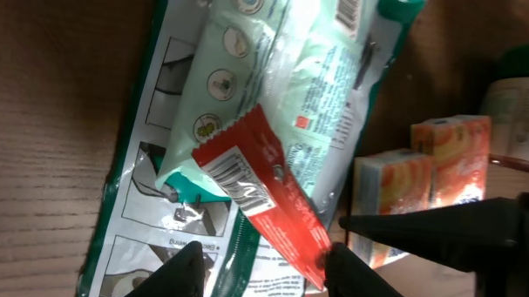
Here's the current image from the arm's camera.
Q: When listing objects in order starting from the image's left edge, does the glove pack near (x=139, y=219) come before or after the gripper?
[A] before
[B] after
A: A
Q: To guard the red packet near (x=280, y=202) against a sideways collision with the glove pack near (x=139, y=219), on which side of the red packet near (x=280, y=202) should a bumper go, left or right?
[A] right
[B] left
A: B
